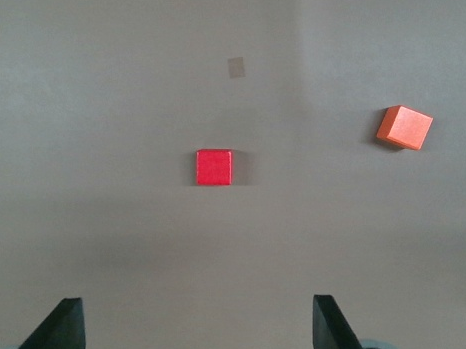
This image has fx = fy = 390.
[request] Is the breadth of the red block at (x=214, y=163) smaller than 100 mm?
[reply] yes
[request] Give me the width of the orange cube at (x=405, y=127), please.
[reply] Something like 60 mm.
